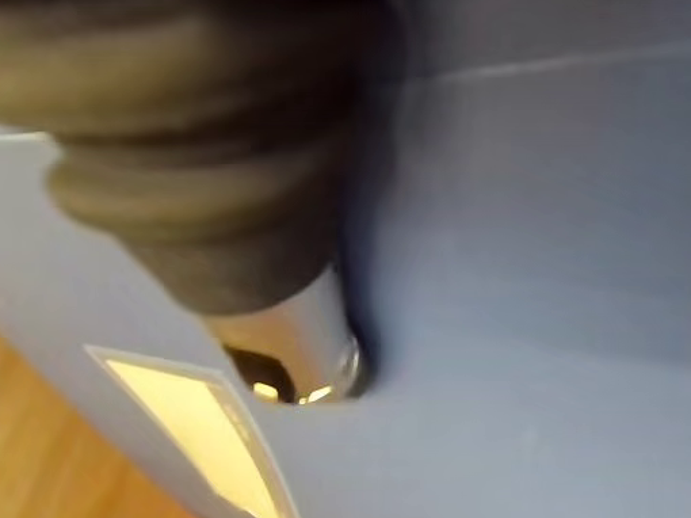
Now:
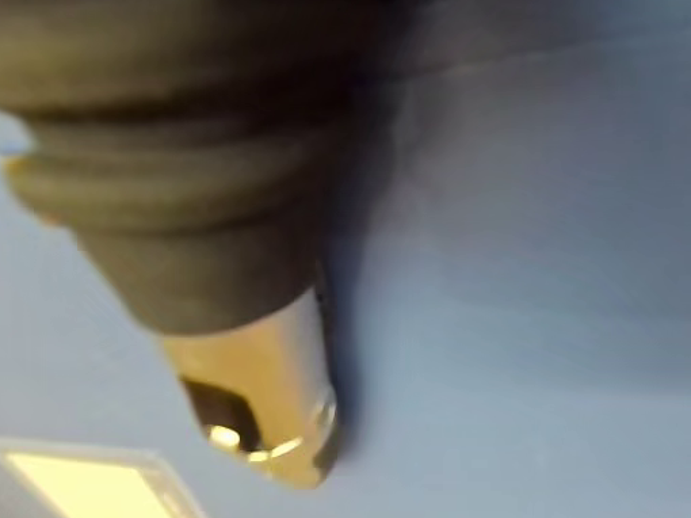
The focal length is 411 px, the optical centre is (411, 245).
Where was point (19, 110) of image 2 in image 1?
on the gripper
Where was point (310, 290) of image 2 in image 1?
on the gripper
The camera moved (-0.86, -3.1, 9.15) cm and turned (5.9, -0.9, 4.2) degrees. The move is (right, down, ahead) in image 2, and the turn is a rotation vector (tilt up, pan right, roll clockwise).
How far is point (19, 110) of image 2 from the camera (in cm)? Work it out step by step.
In image 1: it moves with the camera, so can't triangulate
Estimated depth ≈ 5.7 cm
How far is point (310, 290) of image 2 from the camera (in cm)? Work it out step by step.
In image 1: it moves with the camera, so can't triangulate
Estimated depth ≈ 8.4 cm
